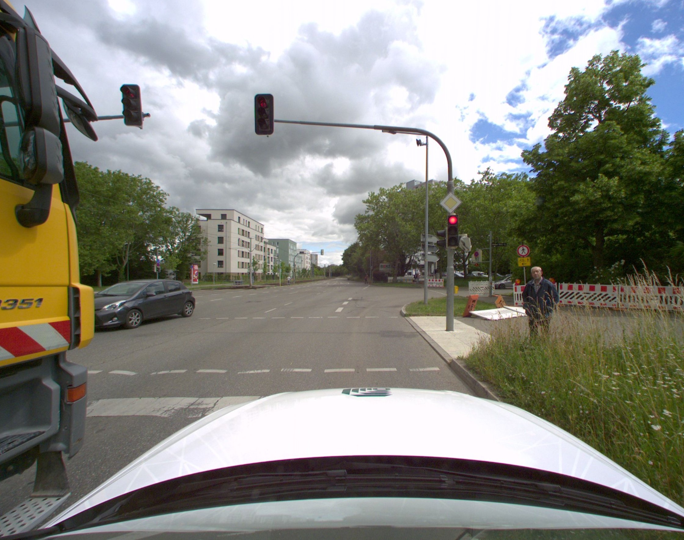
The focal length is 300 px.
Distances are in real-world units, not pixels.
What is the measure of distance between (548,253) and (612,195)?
25.1 feet

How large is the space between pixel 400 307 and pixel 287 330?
6763 mm

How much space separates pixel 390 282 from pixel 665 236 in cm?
3404

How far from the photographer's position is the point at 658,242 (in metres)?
13.4

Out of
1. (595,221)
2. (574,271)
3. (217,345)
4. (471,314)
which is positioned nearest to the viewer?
(217,345)

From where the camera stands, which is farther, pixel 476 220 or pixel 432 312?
pixel 476 220

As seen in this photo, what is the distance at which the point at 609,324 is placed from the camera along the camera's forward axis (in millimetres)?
3705

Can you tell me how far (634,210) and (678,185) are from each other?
481 cm

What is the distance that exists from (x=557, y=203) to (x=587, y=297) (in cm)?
1296

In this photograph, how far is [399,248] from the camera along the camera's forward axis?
46561mm

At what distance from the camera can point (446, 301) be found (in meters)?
14.7

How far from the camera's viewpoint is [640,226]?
13.9m

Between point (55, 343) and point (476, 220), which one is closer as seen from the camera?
point (55, 343)

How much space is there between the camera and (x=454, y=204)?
768 cm

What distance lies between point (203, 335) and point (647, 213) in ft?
58.5

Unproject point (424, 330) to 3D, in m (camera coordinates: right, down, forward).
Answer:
(2.26, 1.62, 7.87)

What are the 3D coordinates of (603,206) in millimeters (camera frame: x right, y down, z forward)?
(10738, -2574, 11482)

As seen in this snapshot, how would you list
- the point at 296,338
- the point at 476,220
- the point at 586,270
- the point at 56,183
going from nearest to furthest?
the point at 56,183 < the point at 296,338 < the point at 586,270 < the point at 476,220

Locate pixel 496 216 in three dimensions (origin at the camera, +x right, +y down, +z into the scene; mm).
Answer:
(18414, -6254, 34188)

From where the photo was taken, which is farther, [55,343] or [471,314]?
[471,314]

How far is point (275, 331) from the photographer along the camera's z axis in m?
8.41

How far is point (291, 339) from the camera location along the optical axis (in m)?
7.47

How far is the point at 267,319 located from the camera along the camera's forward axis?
35.0 feet
